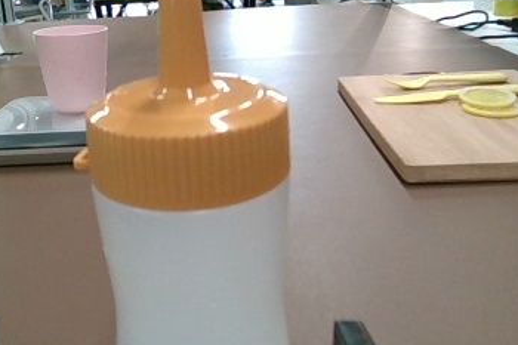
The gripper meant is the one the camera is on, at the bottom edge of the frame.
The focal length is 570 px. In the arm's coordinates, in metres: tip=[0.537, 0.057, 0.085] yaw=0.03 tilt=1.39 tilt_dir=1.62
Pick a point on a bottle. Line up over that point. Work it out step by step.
Bottle: pixel (185, 157)
Going straight down, the gripper lands at: (170, 331)
Offset right in the image: about 0.009 m
Offset up in the image: about -0.019 m (measured in the arm's xy plane; from this camera angle, the point appears above the landing spot)
Image right, in the arm's axes = (cos(yaw), sin(yaw)) = (cos(0.03), sin(0.03)) = (1.000, 0.030)
Image up, in the arm's axes = (-sin(yaw), cos(yaw)) = (-0.030, 1.000)
Move = offset right * image right + offset up * image up = 0.009 * (1.000, 0.030) + (-0.019) * (-0.030, 1.000) = (0.010, -0.019) m
New position = tip + move = (0.537, 0.057) + (0.010, -0.019) = (0.547, 0.038) m
Distance to move = sqrt(0.010^2 + (-0.019)^2) = 0.021 m
Lined up before the move (within 0.02 m)? 0.021 >= 0.02, so no
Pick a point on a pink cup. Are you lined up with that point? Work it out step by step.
Pink cup: pixel (74, 52)
Going straight down, the gripper lands at: (170, 331)
Offset right in the image: about -0.117 m
Offset up in the image: about 0.425 m
Image right, in the arm's axes = (cos(yaw), sin(yaw)) = (cos(0.03), sin(0.03)) = (1.000, 0.030)
Image up, in the arm's axes = (-sin(yaw), cos(yaw)) = (-0.030, 1.000)
Move = offset right * image right + offset up * image up = -0.117 * (1.000, 0.030) + 0.425 * (-0.030, 1.000) = (-0.130, 0.421) m
New position = tip + move = (0.537, 0.057) + (-0.130, 0.421) = (0.407, 0.478) m
Distance to move = sqrt((-0.130)^2 + 0.421^2) = 0.441 m
Lined up (within 0.02 m)? 0.441 >= 0.02, so no
